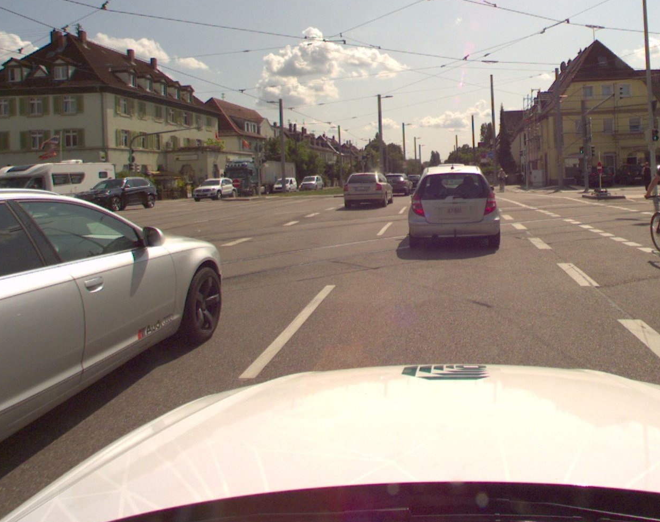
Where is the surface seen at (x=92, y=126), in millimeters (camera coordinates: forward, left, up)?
(49563, 20344, 11962)

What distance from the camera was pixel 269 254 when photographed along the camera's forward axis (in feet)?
33.5

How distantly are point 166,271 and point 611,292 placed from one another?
4837mm

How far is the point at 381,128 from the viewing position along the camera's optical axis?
4626cm

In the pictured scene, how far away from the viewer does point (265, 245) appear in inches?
451

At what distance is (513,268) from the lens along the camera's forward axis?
7.52 meters

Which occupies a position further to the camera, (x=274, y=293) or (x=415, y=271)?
(x=415, y=271)

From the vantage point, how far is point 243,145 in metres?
68.6

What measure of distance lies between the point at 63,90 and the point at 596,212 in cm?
4834

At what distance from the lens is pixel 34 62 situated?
5196 cm

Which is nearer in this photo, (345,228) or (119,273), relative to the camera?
(119,273)

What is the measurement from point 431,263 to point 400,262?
0.56 metres

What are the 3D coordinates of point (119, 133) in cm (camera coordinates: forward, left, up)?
(5098, 1865, 1175)

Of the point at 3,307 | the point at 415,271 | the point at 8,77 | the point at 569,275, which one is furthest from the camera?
the point at 8,77

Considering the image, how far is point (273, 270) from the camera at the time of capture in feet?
27.8

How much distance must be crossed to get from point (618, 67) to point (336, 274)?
42218 millimetres

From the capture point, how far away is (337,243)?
446 inches

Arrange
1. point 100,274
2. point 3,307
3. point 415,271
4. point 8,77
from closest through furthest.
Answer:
point 3,307, point 100,274, point 415,271, point 8,77

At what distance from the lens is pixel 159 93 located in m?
58.8

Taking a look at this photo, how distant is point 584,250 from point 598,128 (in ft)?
121

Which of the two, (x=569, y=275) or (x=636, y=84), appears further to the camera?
(x=636, y=84)

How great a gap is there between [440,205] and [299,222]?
26.8ft

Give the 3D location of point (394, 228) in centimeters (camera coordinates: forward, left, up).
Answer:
(1325, -172, 80)
